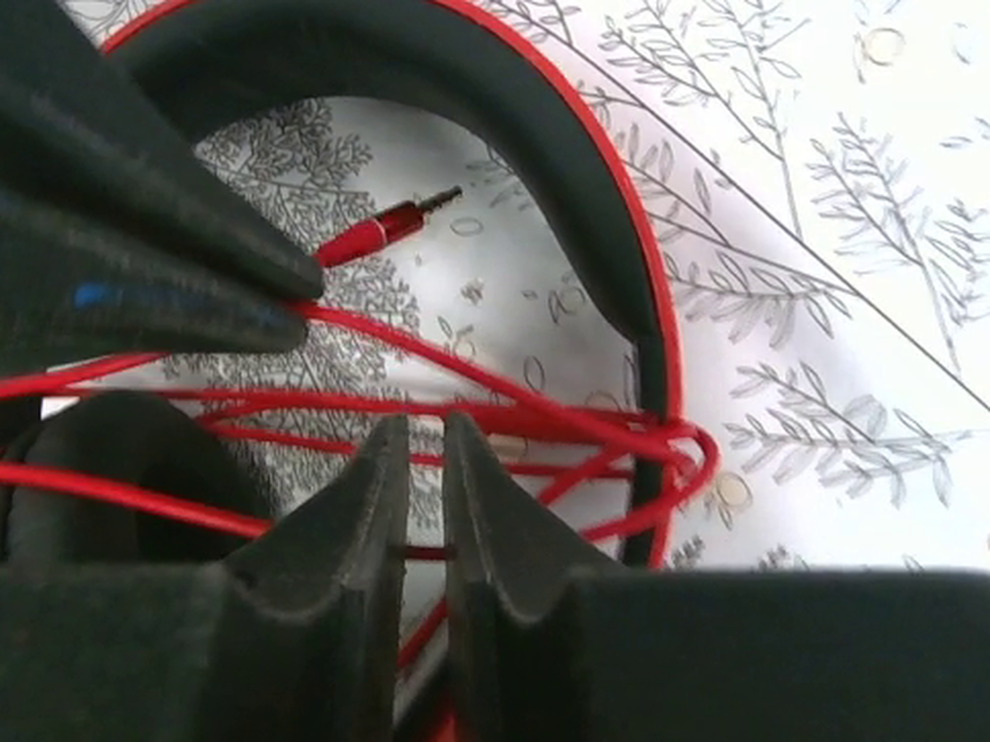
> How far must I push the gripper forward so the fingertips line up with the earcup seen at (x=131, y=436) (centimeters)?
Roughly 1.2 cm.
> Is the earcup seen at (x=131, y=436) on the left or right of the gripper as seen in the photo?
Left.
